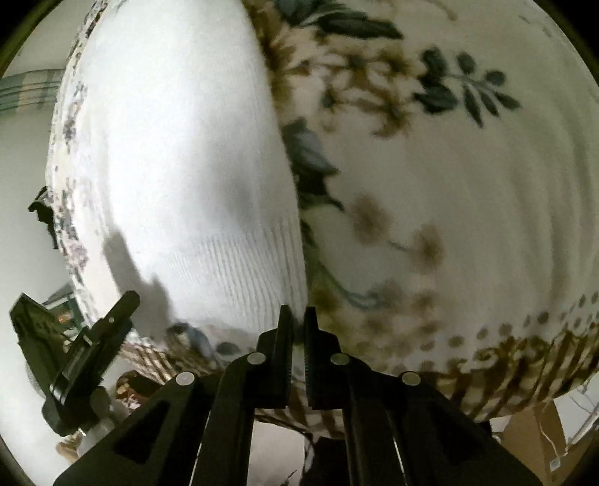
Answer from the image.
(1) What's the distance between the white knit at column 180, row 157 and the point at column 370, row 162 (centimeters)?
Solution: 8.9 cm
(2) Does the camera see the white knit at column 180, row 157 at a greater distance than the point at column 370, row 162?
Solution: Yes
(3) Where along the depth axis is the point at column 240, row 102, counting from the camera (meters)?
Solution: 0.078 m
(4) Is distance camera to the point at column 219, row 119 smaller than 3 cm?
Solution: No
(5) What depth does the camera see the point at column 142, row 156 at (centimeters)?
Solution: 10.4 cm
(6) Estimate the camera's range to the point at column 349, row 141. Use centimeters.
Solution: 7.5 cm
